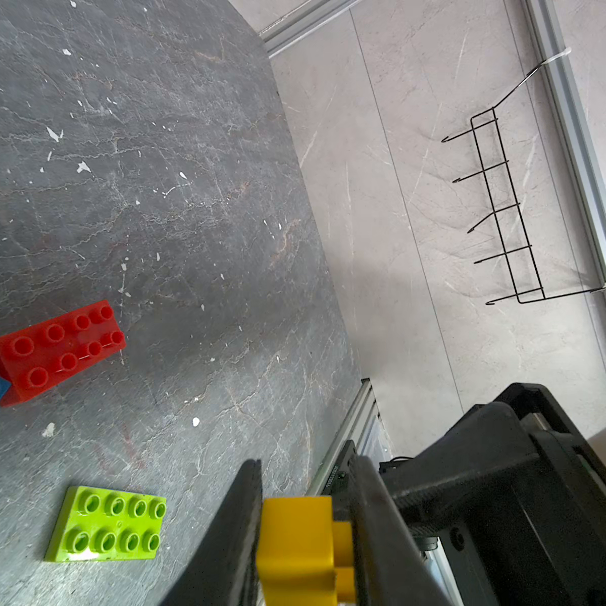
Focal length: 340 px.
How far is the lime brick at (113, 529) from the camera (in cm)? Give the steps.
Actual span ~ 6.0 cm
Opposite edges: (56, 522), (159, 536)
Span in the image = sqrt((159 - 56)**2 + (536 - 522)**2) = 104 px
Distance = focal length * actual span / span in the image = 340 * 6.0 / 104 = 19.6 cm
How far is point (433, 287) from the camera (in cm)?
68.9
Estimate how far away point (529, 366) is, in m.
0.639
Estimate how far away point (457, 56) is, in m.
0.643
